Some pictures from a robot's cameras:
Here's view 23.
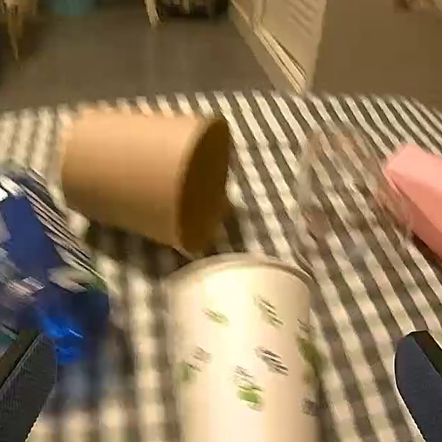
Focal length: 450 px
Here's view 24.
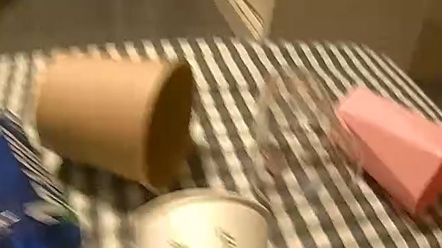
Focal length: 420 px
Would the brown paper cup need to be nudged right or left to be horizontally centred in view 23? right
